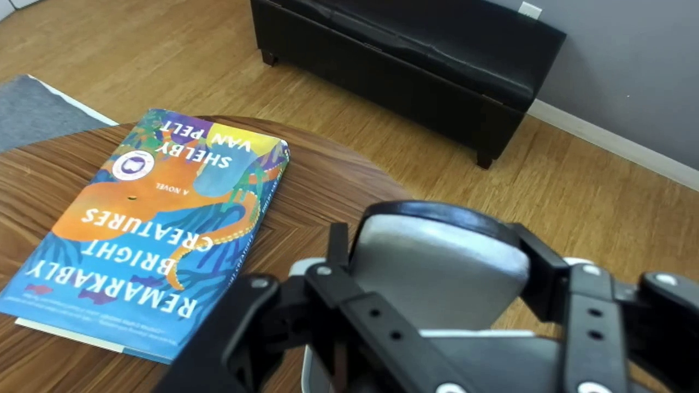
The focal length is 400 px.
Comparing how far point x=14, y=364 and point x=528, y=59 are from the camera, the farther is point x=528, y=59.
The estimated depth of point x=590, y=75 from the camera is 154.4 centimetres.
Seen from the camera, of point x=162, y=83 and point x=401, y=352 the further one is point x=162, y=83.
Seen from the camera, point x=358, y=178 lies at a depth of 43.7 centimetres.
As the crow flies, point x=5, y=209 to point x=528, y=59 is 144.1 centimetres.
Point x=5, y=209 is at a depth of 39.5 centimetres.
